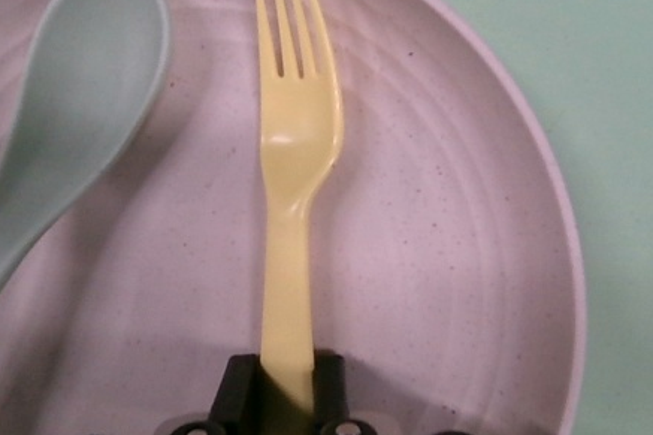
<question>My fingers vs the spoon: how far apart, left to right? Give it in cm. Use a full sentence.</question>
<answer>Taken left-right from the claw, the spoon is located 4.9 cm left.</answer>
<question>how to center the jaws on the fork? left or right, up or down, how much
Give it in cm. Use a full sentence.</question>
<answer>In the wrist camera view, aligning the jaws with the fork takes a move of 0.5 cm right and 7.5 cm up.</answer>
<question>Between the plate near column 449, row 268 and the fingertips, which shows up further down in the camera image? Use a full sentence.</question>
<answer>In the camera image, the fingertips appear further down.</answer>
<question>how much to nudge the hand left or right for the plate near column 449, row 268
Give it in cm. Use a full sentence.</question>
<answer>To be in line with the plate, the fingertips should slide 4.5 cm right.</answer>
